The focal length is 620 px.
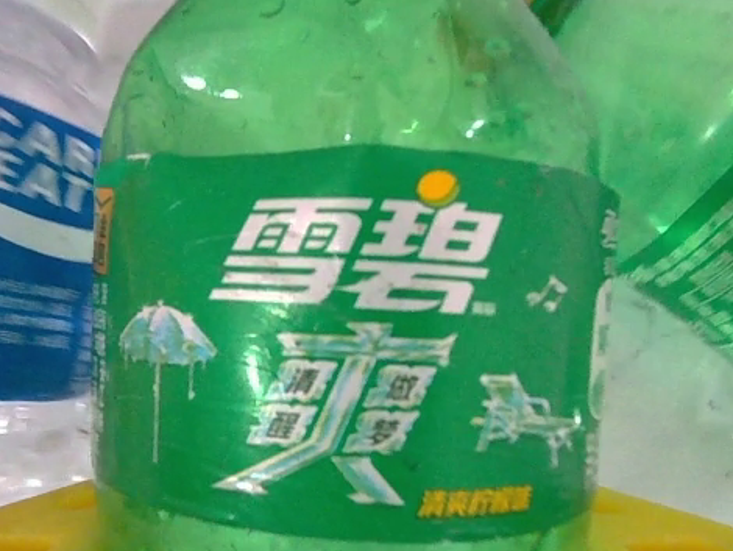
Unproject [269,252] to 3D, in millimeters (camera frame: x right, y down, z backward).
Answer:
(-9, -2, -54)

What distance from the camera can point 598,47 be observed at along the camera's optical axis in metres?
0.115

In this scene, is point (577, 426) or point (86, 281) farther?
point (86, 281)

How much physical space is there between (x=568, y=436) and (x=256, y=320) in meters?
0.033

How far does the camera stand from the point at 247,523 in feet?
0.177

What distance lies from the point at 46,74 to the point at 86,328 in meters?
0.045

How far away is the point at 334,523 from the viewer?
5.3 cm

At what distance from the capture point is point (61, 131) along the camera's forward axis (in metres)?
0.095

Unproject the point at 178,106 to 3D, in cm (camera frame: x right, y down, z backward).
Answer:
(-1.8, -1.7, -5.9)

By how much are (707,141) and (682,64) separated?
15mm

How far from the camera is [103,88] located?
148 millimetres

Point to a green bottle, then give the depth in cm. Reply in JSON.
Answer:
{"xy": [345, 341], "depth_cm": 5.3}

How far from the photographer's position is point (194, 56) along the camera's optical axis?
0.198 feet

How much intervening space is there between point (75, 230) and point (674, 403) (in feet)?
0.434

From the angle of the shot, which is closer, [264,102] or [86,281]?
[264,102]

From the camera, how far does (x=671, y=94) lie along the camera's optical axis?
103mm

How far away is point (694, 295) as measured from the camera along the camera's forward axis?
0.111 meters
